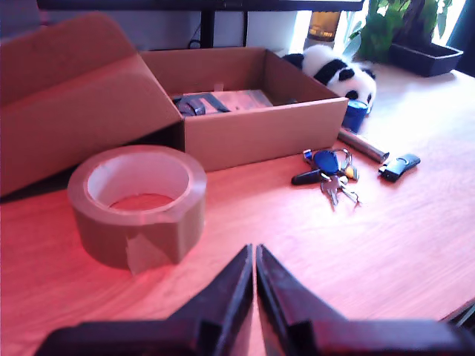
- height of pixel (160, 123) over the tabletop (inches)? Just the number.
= 2.5
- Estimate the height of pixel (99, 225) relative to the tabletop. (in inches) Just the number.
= 1.7
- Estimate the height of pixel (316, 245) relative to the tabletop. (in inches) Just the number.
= 0.0
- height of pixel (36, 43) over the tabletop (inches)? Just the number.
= 3.2
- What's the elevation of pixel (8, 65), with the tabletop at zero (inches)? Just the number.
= 2.2
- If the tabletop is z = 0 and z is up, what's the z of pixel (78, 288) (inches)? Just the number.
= 0.0
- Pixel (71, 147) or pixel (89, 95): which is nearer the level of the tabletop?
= pixel (71, 147)
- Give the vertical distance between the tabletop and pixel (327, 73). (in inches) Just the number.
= 2.1
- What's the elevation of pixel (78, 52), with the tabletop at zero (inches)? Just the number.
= 2.7
